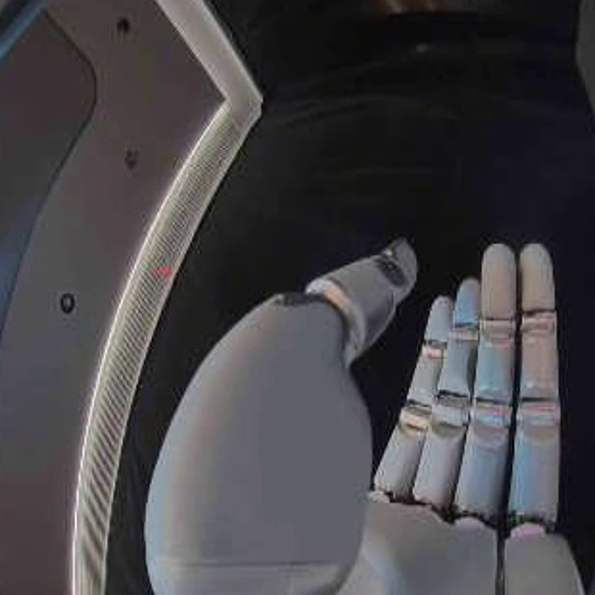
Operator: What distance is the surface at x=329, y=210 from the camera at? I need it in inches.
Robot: 37.5 inches
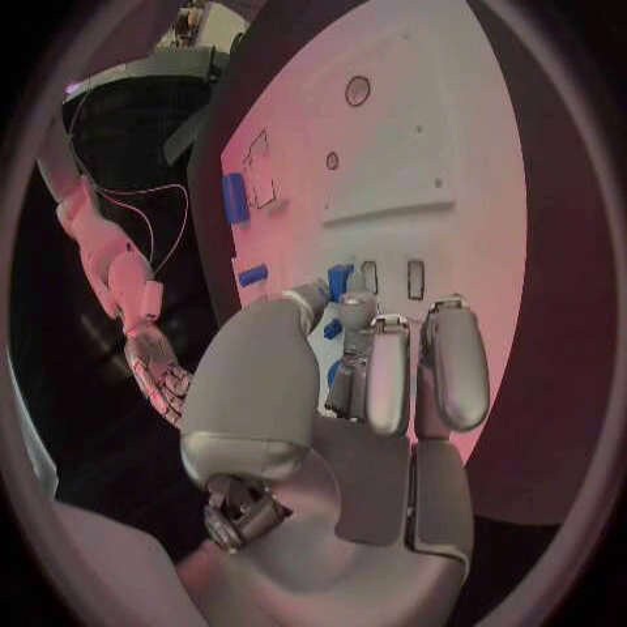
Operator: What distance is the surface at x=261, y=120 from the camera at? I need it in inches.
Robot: 6.5 inches
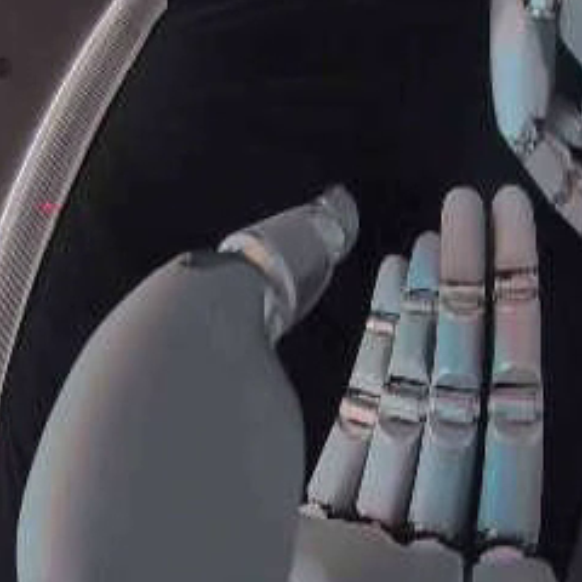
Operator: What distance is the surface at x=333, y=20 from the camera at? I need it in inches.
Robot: 36.1 inches
